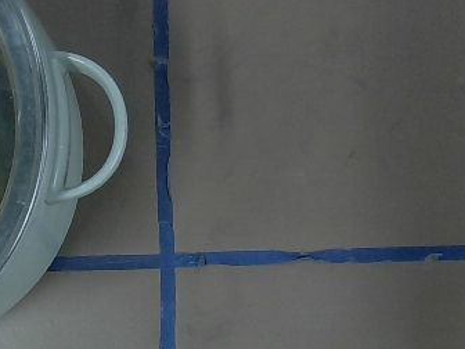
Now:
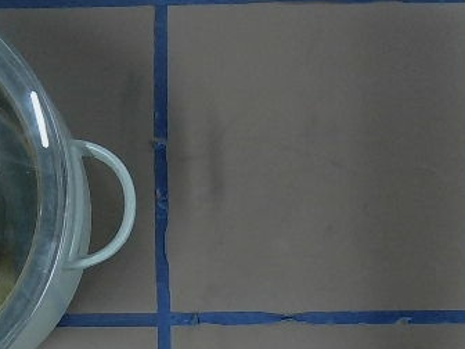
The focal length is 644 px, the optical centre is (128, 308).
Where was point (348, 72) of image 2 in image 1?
out of view
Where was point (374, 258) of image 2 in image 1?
[401, 188]
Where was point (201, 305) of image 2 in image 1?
[208, 244]
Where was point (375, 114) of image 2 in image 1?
[404, 23]
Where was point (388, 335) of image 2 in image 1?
[415, 274]
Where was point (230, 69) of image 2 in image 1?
out of view
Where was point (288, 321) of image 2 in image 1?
[304, 261]
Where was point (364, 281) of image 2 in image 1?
[390, 214]
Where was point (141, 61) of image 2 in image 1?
out of view
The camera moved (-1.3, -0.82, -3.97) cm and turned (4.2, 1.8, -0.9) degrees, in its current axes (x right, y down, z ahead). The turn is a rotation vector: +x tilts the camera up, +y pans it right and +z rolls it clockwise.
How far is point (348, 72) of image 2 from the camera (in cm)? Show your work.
Match in image 1: out of view, so can't triangulate
Depth ~ 47.3 cm
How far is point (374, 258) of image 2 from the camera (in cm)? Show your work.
Match in image 1: (401, 188)
Lens distortion: small
Without the rotation = (401, 188) rotated by (-4.2, -1.8, 0.9) degrees = (376, 241)
Parallax in y = 241 - 258 = -17 px
Pixels from centre = 241 - 308 = -67 px
Depth = (focal length * move down - pixels from centre * move ahead) / parallax = (644 * (-0.82) - (-67) * (-3.97)) / (-17) = (-528.08 - 265.99) / (-17) = -794.07 / (-17) = 46.7 cm
